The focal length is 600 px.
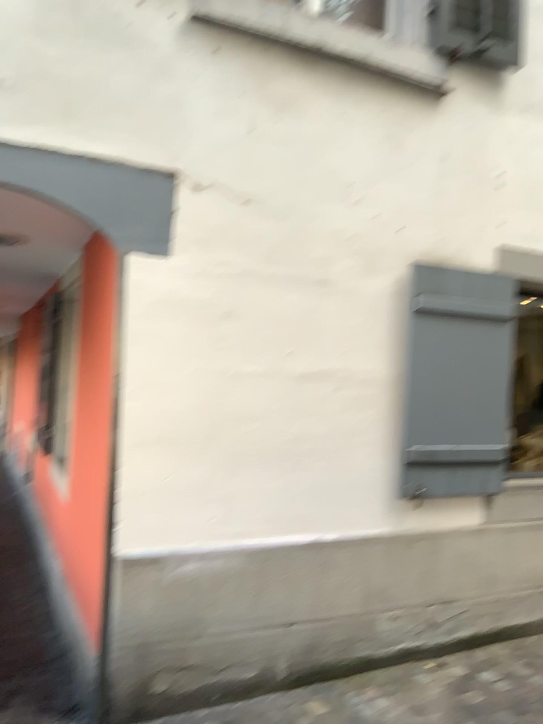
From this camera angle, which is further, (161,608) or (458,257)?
(458,257)

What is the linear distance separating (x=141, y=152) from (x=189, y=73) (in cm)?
43

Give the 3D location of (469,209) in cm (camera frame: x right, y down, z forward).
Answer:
(109, -84, 335)

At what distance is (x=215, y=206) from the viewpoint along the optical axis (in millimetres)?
2752

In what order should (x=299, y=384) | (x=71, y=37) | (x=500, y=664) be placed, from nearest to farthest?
(x=71, y=37) → (x=299, y=384) → (x=500, y=664)

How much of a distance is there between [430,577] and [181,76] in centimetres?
276

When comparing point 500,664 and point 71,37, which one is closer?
point 71,37

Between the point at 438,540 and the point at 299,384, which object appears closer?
the point at 299,384

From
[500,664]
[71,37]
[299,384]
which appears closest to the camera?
[71,37]

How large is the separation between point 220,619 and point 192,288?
1484mm

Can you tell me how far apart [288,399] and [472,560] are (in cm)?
145

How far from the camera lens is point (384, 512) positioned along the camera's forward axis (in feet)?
10.2

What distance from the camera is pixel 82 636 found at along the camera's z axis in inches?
116

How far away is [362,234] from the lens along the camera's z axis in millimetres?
3064

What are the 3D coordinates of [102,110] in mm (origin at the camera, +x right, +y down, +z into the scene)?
(-717, -1047, 2533)

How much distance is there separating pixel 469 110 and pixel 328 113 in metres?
0.92

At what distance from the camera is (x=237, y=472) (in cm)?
277

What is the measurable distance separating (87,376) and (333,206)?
1437mm

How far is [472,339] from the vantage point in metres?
3.28

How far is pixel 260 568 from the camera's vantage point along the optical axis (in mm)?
2787

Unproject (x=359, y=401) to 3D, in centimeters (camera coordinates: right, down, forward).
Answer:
(44, 21, 306)

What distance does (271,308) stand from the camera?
287 centimetres

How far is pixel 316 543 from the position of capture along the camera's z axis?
9.57 feet
